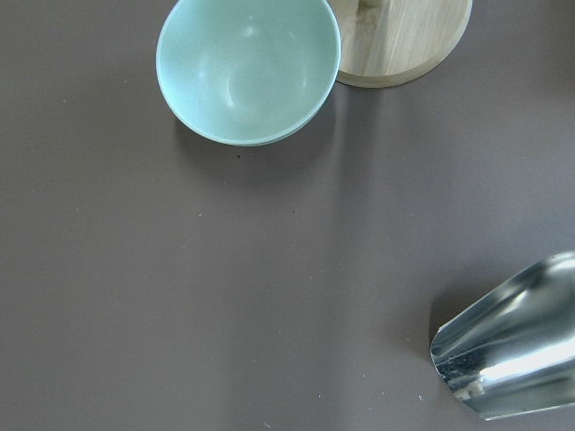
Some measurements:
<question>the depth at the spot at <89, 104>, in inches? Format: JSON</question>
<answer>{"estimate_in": 15.1}</answer>
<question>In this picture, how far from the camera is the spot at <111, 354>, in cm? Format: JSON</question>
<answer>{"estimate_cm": 35.9}</answer>
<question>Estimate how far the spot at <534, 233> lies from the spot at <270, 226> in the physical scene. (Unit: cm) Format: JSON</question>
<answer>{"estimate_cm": 20.2}</answer>
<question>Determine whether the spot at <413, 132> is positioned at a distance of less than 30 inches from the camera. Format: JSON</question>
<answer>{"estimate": true}</answer>
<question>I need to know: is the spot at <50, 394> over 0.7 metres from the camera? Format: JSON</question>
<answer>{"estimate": false}</answer>
